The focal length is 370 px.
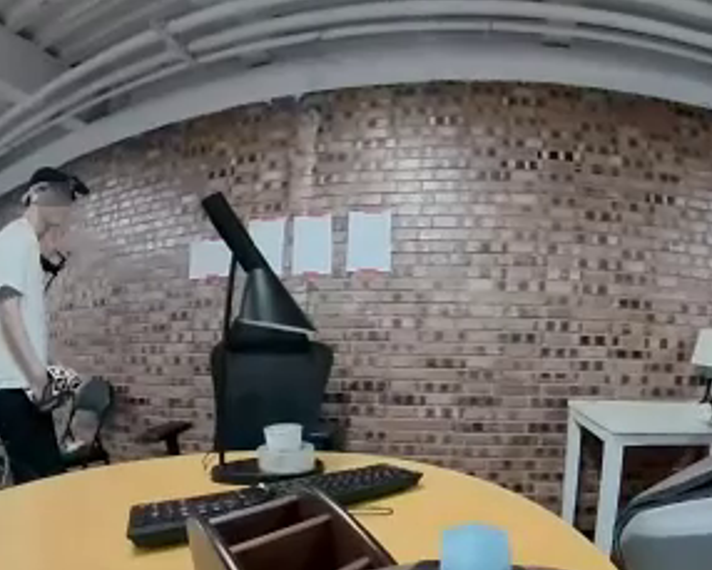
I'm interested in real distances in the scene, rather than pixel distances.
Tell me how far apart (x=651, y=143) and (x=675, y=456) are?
66.78 inches

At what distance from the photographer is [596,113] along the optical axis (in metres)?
1.727

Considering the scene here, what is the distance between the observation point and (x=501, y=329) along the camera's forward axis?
168.3 cm

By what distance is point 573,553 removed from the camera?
30.8 centimetres

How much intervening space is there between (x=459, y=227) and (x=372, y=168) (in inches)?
22.23

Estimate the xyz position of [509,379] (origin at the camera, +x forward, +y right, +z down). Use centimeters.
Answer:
(163.0, 71.6, 43.4)

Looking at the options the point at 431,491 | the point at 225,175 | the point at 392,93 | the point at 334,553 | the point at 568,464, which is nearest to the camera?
the point at 334,553

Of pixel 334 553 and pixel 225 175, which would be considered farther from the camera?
pixel 225 175

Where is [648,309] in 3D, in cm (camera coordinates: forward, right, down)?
(147.4, 140.0, 5.3)

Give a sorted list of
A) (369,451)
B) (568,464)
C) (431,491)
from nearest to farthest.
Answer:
(431,491), (568,464), (369,451)

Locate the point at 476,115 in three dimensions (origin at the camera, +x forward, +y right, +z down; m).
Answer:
(1.913, 0.584, -0.916)

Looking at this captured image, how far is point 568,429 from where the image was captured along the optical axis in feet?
4.809

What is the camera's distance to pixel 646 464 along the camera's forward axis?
132.6 centimetres

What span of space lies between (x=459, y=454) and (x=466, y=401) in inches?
10.59

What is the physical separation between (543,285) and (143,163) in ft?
8.638

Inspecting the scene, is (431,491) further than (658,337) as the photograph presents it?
No

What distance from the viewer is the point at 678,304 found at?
1428 millimetres

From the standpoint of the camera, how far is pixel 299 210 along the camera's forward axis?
2.114 metres

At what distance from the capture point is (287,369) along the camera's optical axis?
5.291 ft

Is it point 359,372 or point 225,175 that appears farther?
point 225,175

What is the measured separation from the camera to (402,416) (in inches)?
69.33

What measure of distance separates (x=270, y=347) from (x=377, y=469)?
1.101 m

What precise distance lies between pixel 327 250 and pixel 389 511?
1.624m
